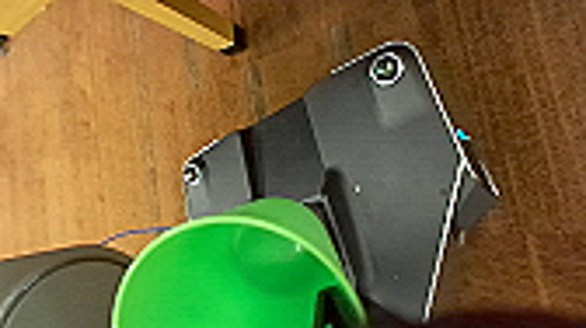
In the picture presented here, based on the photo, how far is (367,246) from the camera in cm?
53.2

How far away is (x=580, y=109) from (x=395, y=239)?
485 millimetres

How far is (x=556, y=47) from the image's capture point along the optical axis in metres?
0.645

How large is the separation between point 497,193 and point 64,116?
7.062ft

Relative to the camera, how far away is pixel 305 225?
155 millimetres

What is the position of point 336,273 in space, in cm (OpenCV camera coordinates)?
(1.9, 4.7, 13.6)

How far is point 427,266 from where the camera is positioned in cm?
47.6

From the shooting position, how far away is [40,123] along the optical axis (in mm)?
2023

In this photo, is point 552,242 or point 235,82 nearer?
point 552,242

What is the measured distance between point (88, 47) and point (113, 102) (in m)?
0.386

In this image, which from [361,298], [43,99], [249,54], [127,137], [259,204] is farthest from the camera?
[43,99]

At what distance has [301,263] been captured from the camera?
18.5cm

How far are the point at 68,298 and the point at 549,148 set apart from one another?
0.832 meters

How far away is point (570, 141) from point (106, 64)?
5.952 ft

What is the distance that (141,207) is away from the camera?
4.752 ft

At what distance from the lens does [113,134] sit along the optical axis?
1.559 meters

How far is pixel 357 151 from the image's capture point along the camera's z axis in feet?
1.870

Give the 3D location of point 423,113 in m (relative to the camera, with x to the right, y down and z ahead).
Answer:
(0.214, -0.082, 0.511)

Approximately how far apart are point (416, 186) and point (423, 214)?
0.045 metres

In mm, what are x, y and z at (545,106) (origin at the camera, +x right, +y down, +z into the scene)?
(531, -121, 657)

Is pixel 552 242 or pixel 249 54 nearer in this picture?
pixel 552 242

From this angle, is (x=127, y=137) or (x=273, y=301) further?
(x=127, y=137)

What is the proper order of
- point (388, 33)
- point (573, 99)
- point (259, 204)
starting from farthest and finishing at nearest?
1. point (388, 33)
2. point (573, 99)
3. point (259, 204)
